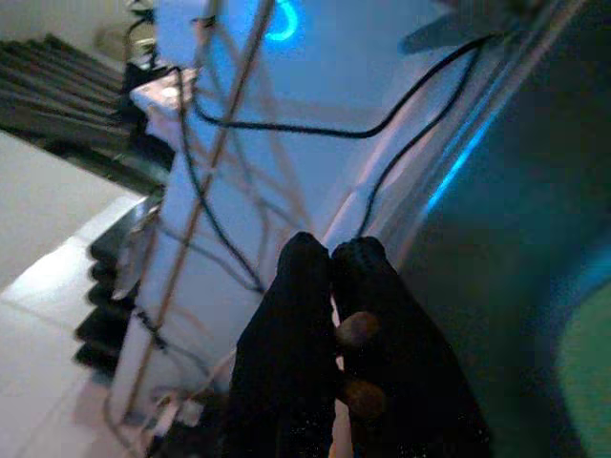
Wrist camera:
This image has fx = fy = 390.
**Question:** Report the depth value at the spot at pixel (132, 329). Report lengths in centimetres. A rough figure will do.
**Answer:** About 61 cm from the camera.

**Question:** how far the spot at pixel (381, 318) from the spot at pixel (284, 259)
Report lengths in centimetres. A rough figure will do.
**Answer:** Estimated: 3 cm.

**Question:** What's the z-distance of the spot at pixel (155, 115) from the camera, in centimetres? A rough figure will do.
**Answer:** It's about 41 cm away.

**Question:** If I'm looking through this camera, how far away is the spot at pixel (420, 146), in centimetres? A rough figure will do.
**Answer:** It's roughly 36 cm from the lens.

